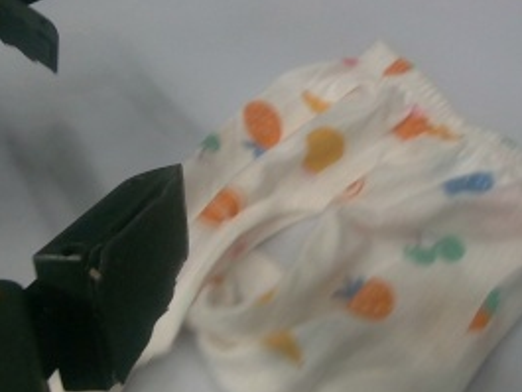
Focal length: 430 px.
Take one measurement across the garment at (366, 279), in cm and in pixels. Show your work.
Real size ≈ 19.6 cm
Opposite edges: (202, 150), (477, 367)
Size in pixels = √((477 - 202)² + (367 - 150)²) = 350 px
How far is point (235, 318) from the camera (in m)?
0.20
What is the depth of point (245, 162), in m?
0.27
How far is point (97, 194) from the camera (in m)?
0.27
